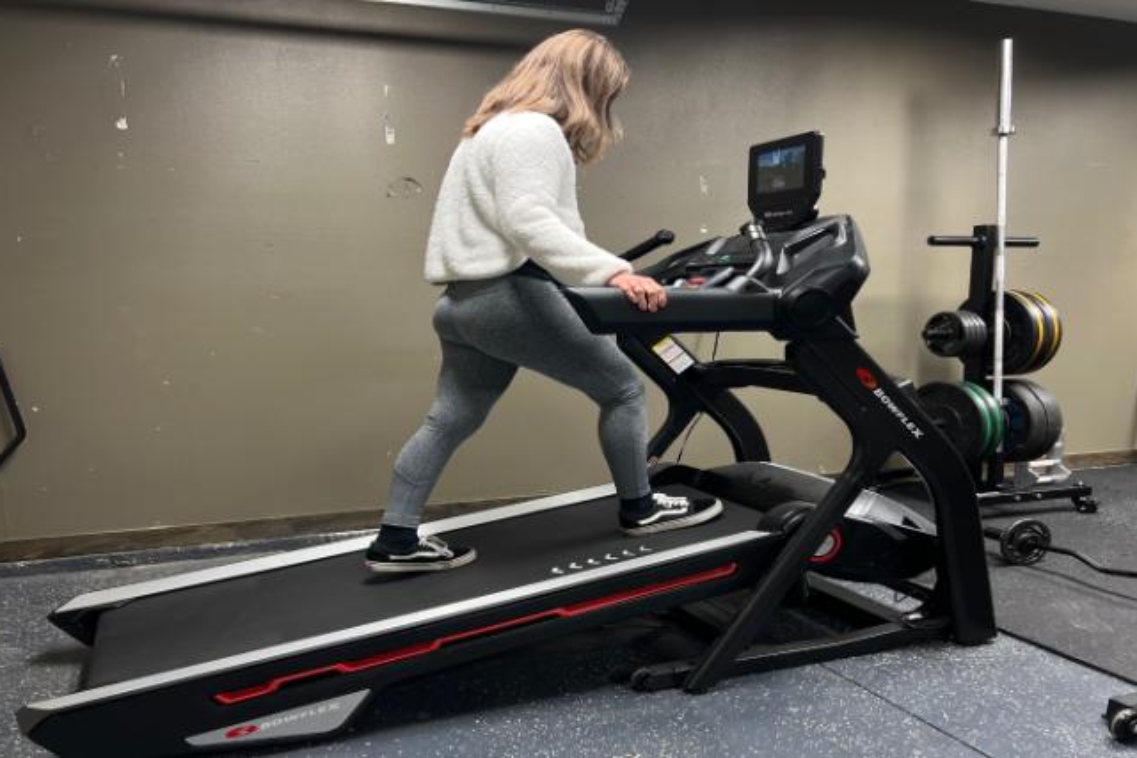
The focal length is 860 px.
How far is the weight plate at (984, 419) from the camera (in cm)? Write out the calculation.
Endpoints: (972, 383), (986, 455)
Actual size ≈ 28.8 cm
Size in pixels = sqrt((986 - 972)^2 + (455 - 383)^2) = 73 px
Depth = focal length * actual size / size in pixels = 860 * 28.8 / 73 = 339.3 cm
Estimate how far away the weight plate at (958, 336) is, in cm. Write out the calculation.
Endpoints: (920, 333), (988, 333)
Actual size ≈ 27.7 cm
Size in pixels = 988 - 920 = 68 px
Depth = focal length * actual size / size in pixels = 860 * 27.7 / 68 = 350.3 cm
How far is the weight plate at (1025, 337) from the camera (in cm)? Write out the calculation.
Endpoints: (1023, 291), (1022, 373)
Actual size ≈ 34.6 cm
Size in pixels = sqrt((1023 - 1022)^2 + (373 - 291)^2) = 82 px
Depth = focal length * actual size / size in pixels = 860 * 34.6 / 82 = 362.9 cm
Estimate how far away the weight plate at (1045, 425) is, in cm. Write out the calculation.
Endpoints: (1034, 382), (1040, 458)
Actual size ≈ 31.1 cm
Size in pixels = sqrt((1040 - 1034)^2 + (458 - 382)^2) = 76 px
Depth = focal length * actual size / size in pixels = 860 * 31.1 / 76 = 351.9 cm
